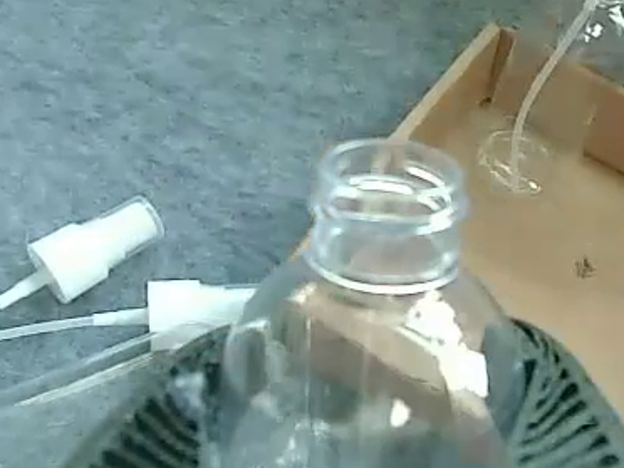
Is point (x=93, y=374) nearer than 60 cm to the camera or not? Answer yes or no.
Yes

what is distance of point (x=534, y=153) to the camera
29.4 cm

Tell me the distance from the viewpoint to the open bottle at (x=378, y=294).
10.2 cm

